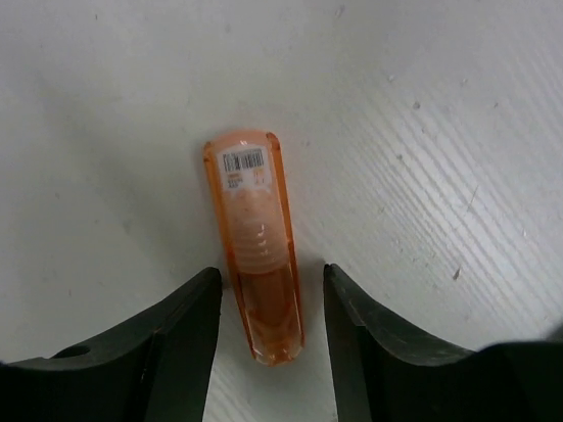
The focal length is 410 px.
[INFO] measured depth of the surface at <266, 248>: 13 centimetres.
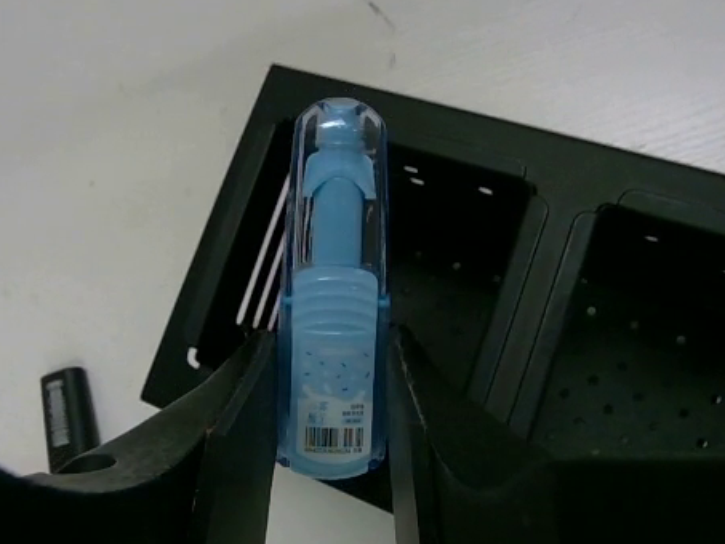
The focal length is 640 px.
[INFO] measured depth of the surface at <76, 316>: 34 centimetres.
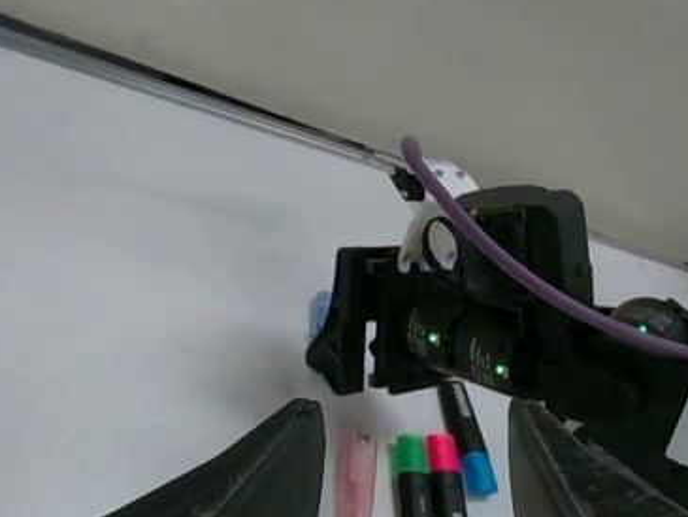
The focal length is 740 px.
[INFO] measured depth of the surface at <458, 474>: 56 centimetres.
